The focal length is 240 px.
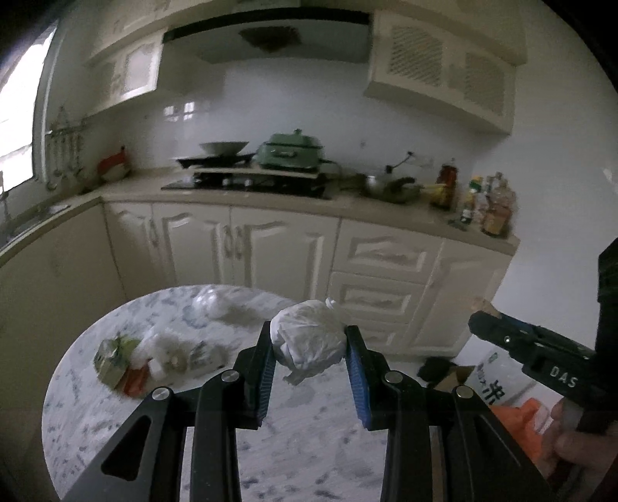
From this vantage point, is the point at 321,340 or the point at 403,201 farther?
the point at 403,201

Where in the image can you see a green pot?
[291, 153]

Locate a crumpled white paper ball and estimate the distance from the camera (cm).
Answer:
(307, 340), 11.3 cm

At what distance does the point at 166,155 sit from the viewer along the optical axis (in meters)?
1.334

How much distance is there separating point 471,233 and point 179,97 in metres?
1.848

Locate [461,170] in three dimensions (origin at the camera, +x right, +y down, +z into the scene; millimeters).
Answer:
(896, -631, 1226)

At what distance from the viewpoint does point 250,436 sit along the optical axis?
253mm

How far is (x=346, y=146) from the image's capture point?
1.265 metres

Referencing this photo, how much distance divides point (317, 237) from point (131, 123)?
1.674 m

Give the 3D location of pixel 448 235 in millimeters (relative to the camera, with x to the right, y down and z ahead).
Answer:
(547, -158, 900)

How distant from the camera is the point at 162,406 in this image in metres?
0.060

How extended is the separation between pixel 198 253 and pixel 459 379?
1347mm

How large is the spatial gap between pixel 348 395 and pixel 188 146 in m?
1.652

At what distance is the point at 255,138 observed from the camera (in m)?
1.279

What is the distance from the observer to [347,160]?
4.285 feet

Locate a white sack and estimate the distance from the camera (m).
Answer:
(498, 382), 0.701 m

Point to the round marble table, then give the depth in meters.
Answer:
(293, 436), 0.262 meters

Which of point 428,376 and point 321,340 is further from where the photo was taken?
point 428,376

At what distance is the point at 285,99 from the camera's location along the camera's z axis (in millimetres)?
1155

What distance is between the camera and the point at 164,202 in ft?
3.050
